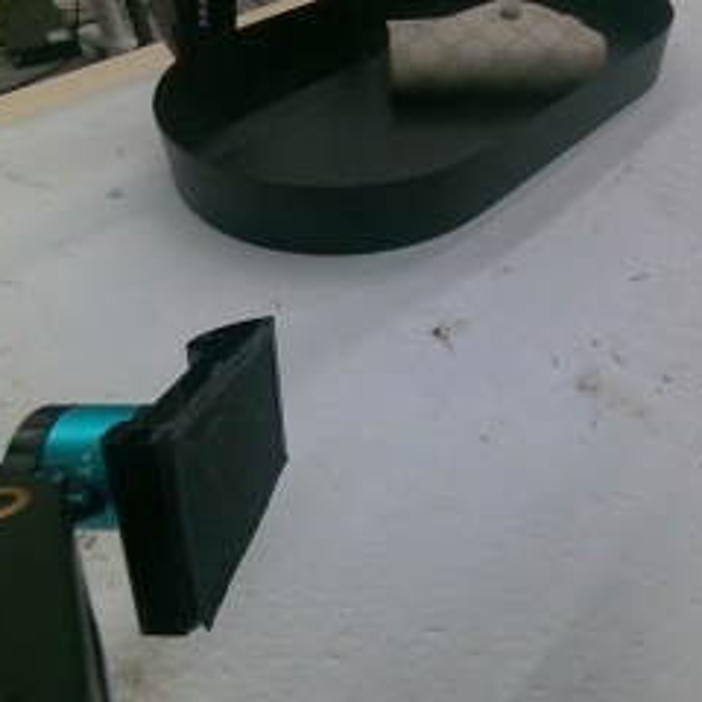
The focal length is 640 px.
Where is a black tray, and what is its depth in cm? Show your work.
Pixel: (326, 168)
Edges: (162, 127), (595, 127)
Span in pixels = 595 − 162 = 433 px
Physical span ≈ 19.4 cm
Depth = focal length × physical span ÷ span in pixels = 640 × 19.4 ÷ 433 = 28.7 cm
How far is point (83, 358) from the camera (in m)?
0.20
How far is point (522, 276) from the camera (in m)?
0.23
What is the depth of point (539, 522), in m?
0.17
